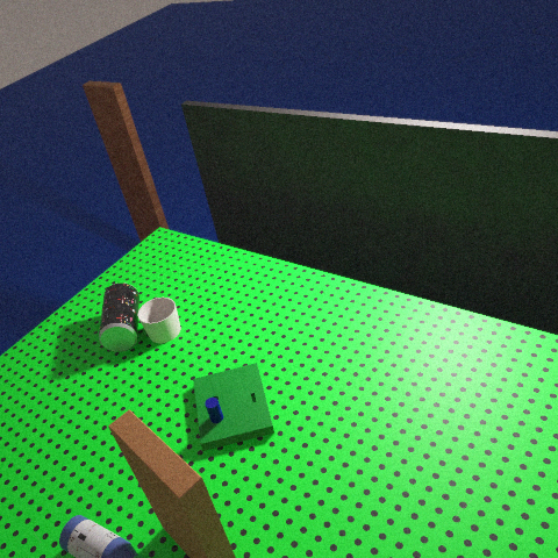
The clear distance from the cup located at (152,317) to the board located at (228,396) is 4.7in.
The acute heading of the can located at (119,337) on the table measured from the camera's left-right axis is 81°.
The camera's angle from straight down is 52°.
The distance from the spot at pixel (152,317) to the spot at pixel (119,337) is 3.1in.
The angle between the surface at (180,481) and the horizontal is 0°.
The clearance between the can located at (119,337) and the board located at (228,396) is 5.8in.
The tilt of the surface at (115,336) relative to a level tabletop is 90°.
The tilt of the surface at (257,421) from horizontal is 0°.
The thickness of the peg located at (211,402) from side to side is 0.8in.
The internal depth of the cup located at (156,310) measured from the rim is 1.9in.
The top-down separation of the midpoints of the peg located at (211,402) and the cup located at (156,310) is 9.6in.
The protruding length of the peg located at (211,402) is 1.4in.
